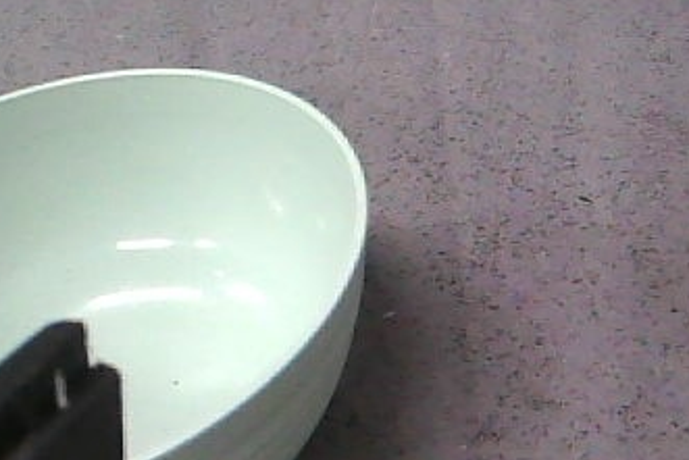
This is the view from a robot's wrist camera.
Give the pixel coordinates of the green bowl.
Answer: <48, 277>
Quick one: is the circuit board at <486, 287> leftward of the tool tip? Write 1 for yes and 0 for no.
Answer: I'd need a view that shows the circuit board, and this one doesn't.
